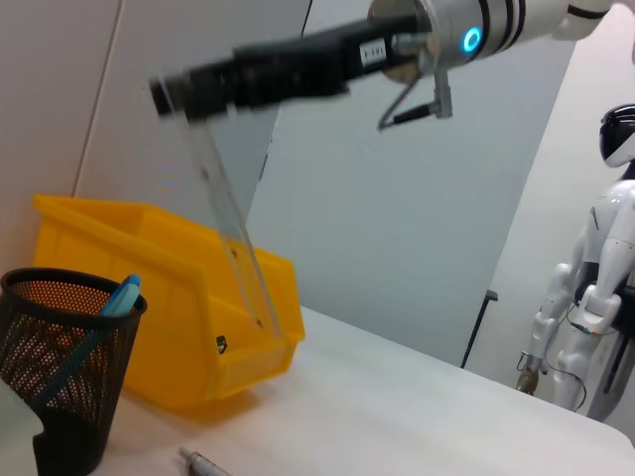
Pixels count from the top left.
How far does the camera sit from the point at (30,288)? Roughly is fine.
377 millimeters

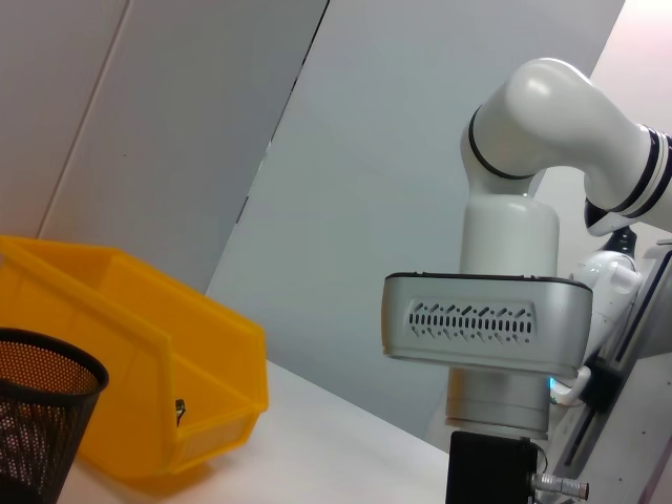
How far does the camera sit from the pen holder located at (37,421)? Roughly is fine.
342 millimeters

